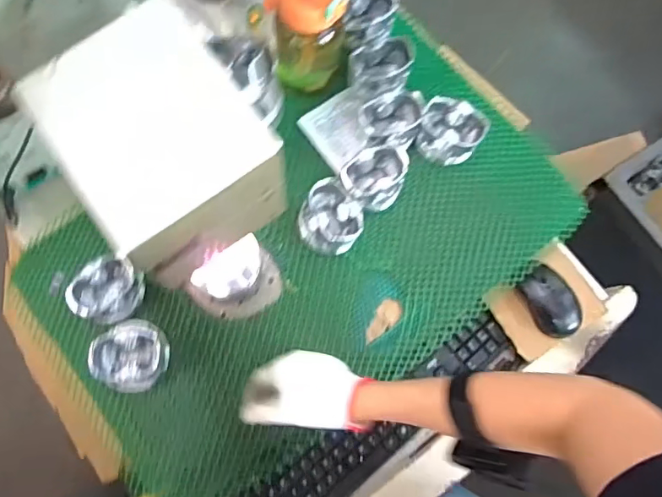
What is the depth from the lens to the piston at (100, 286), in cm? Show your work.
Edges: (64, 290), (145, 290)
Real size across the view ≈ 10.2 cm
Apparent size = 145 - 64 = 81 px
Focal length ≈ 490 px
Distance = focal length · real size / apparent size = 490 · 10.2 / 81 = 61.7 cm
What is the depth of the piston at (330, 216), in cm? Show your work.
Edges: (330, 177), (329, 256)
Real size across the view ≈ 10.1 cm
Apparent size = √((330 - 329)² + (256 - 177)²) = 79 px
Distance = focal length · real size / apparent size = 490 · 10.1 / 79 = 62.6 cm
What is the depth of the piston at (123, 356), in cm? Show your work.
Edges: (87, 357), (169, 357)
Real size across the view ≈ 10.2 cm
Apparent size = 169 - 87 = 82 px
Distance = focal length · real size / apparent size = 490 · 10.2 / 82 = 61.0 cm
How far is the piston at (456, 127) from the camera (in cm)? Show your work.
Edges: (462, 100), (440, 166)
Real size across the view ≈ 9.4 cm
Apparent size = √((462 - 440)² + (166 - 100)²) = 70 px
Distance = focal length · real size / apparent size = 490 · 9.4 / 70 = 65.8 cm
